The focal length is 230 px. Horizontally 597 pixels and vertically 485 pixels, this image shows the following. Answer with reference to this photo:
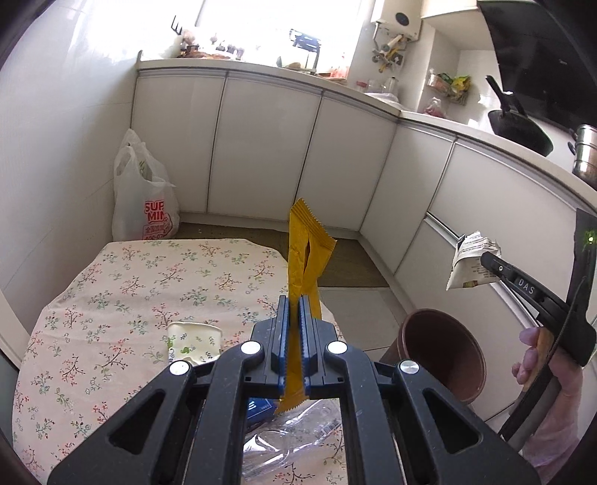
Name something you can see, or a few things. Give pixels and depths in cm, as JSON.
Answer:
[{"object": "floral table", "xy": [111, 283], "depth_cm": 35.5}]

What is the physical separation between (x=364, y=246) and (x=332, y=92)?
0.828 meters

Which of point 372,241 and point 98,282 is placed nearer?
point 98,282

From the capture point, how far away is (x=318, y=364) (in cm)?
7.1

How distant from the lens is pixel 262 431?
0.669 ft

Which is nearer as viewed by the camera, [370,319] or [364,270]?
[370,319]

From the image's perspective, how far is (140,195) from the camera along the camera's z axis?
0.698 metres

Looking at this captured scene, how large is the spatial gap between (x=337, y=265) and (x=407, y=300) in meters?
0.369

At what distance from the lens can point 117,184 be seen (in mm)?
655

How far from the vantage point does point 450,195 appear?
25.90 inches

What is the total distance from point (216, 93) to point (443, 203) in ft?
3.146

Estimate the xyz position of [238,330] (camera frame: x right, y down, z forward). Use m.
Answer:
(-0.095, 0.143, 0.366)

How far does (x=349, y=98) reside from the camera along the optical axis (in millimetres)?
833

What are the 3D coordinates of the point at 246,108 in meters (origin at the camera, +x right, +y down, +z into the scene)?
(-0.192, -0.556, 0.791)

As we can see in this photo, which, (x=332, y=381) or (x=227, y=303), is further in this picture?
(x=227, y=303)

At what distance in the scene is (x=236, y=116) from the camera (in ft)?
2.635

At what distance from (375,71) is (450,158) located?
1.057 meters

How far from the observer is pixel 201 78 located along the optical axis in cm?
67.5
